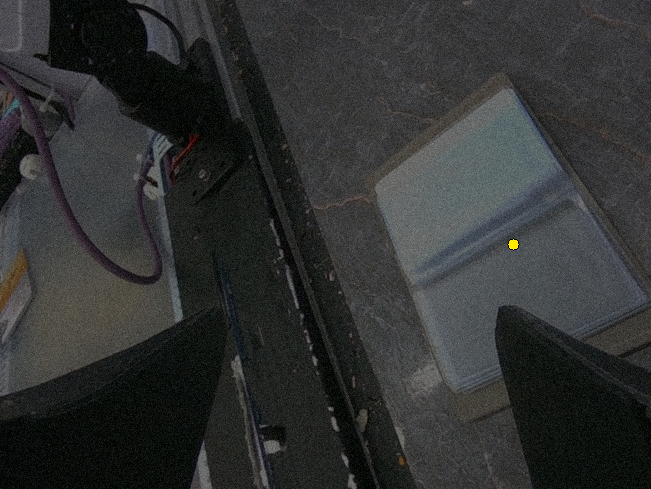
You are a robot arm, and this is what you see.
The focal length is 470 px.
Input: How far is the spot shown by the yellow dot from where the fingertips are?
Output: 109 millimetres.
